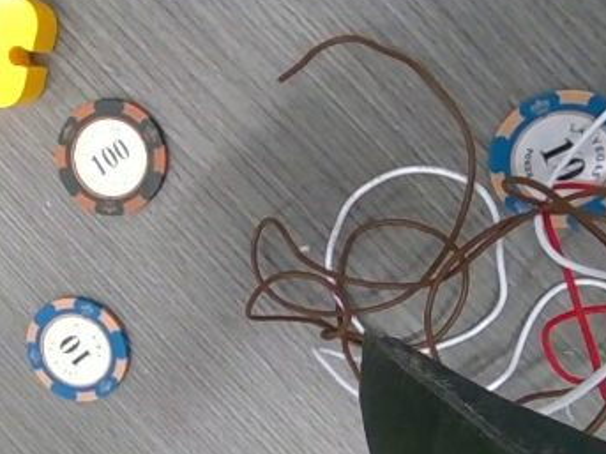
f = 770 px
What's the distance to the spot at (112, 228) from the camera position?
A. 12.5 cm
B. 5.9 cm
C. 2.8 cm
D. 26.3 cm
D
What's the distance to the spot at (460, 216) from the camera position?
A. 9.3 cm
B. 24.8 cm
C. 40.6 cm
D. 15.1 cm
B
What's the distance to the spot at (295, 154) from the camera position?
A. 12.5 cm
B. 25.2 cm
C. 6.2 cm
B
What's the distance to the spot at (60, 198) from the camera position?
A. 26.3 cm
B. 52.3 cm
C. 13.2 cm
A
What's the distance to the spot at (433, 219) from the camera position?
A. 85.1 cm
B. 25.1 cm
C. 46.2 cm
B
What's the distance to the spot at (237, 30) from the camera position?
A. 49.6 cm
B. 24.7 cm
B
